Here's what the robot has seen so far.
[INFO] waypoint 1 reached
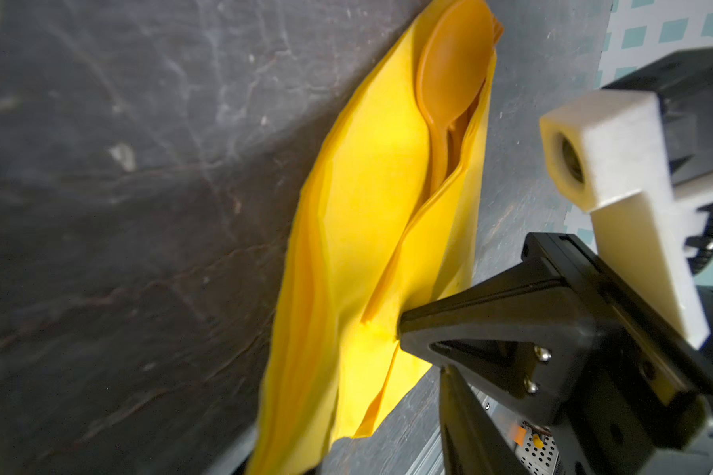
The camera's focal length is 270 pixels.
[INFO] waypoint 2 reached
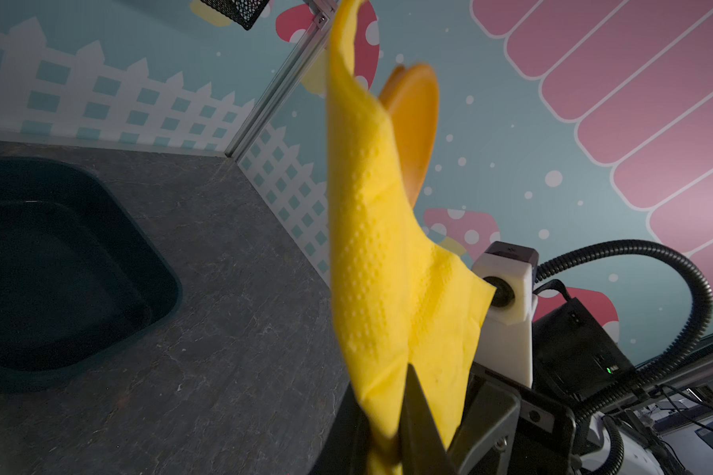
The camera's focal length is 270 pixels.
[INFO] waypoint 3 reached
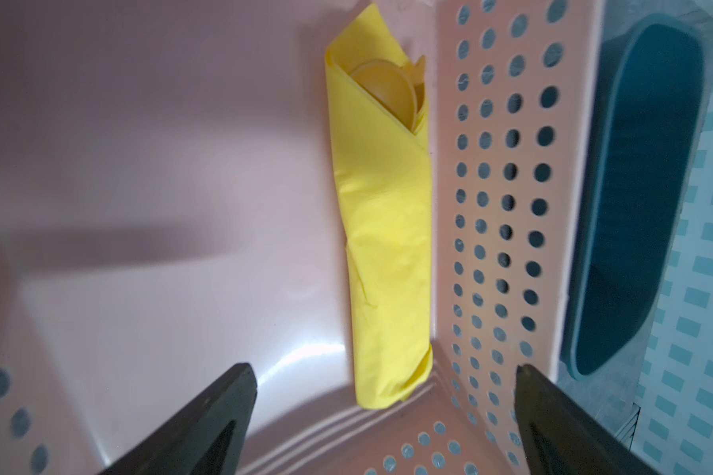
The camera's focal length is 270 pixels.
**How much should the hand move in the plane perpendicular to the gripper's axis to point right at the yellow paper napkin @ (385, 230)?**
3 millimetres right, then 24 millimetres up.

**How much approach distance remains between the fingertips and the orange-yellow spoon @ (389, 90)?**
About 78 millimetres.

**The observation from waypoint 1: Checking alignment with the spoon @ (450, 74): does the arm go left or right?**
Right.

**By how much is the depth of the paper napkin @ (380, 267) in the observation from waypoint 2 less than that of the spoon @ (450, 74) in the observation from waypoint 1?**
49 millimetres.

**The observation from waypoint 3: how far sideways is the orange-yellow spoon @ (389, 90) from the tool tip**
5 millimetres right.

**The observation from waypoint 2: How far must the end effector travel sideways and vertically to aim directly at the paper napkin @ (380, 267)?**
0 millimetres right, then 51 millimetres up.

